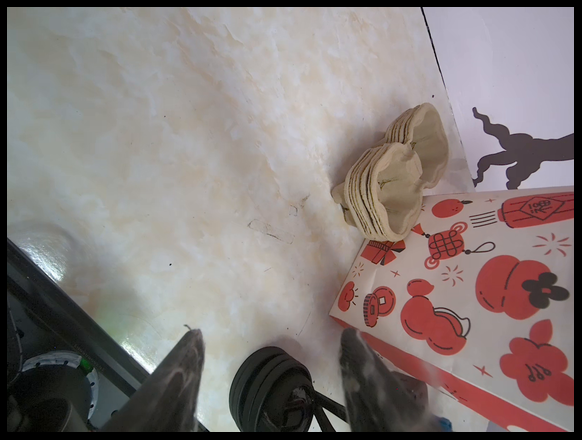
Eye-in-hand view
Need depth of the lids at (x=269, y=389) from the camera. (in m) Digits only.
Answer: 0.245
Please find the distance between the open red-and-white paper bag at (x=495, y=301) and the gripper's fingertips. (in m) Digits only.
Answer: 0.236
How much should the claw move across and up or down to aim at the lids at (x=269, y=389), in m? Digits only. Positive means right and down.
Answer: 0.002, 0.178
